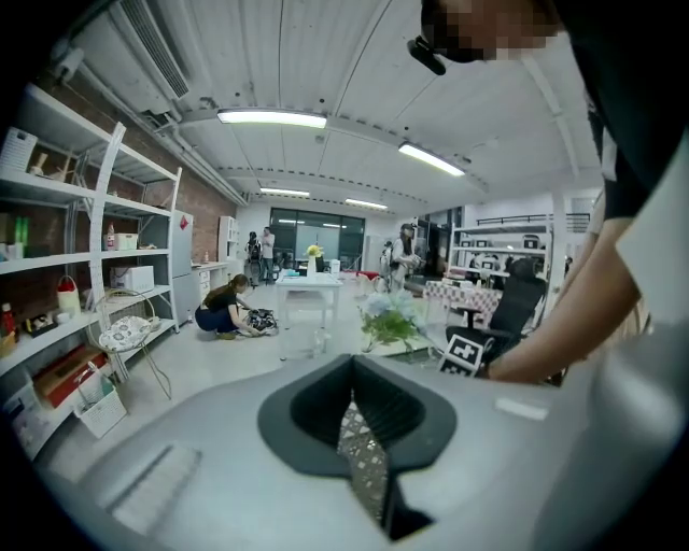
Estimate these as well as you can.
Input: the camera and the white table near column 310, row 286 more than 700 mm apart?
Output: yes
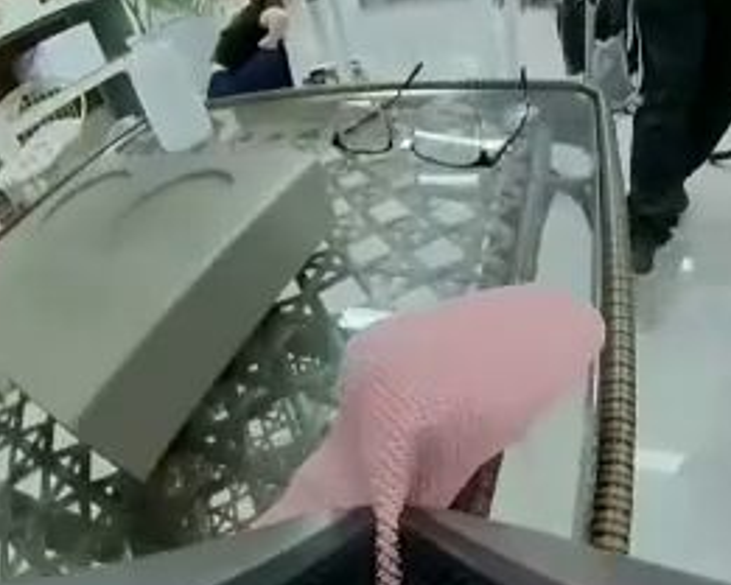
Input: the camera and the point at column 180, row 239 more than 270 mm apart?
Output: no
